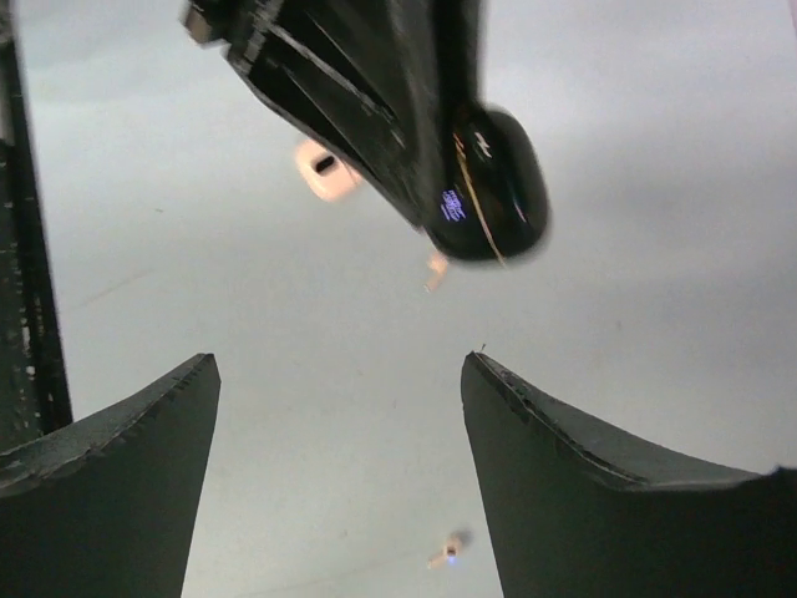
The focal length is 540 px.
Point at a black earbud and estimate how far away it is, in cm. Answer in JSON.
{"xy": [490, 212], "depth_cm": 17.0}
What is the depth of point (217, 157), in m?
0.423
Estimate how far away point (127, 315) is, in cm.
40.6
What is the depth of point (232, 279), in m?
0.419
